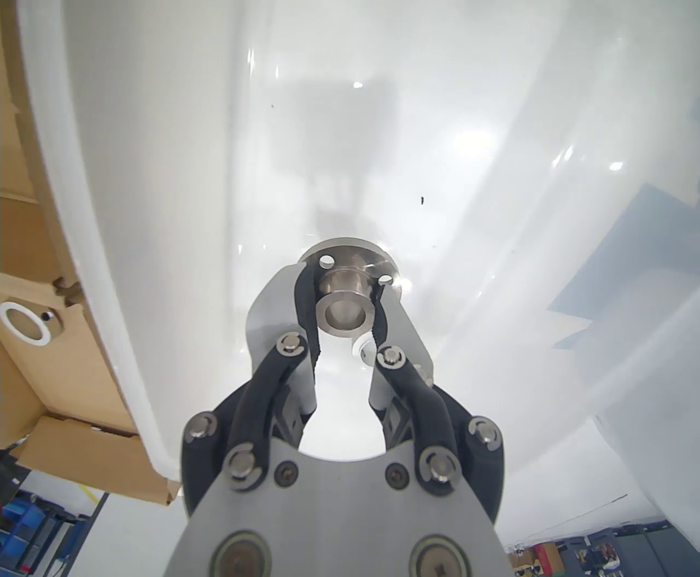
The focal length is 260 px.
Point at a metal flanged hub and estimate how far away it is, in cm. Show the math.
Pixel: (351, 269)
Endpoints: (340, 238), (367, 331)
Apparent size = sqrt((367 - 340)^2 + (331 - 238)^2) = 97 px
Actual size ≈ 4.9 cm
Depth = focal length * actual size / apparent size = 260 * 4.9 / 97 = 13.1 cm
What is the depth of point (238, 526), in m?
0.050
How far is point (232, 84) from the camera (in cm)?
12.2
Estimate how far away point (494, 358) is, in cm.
22.8
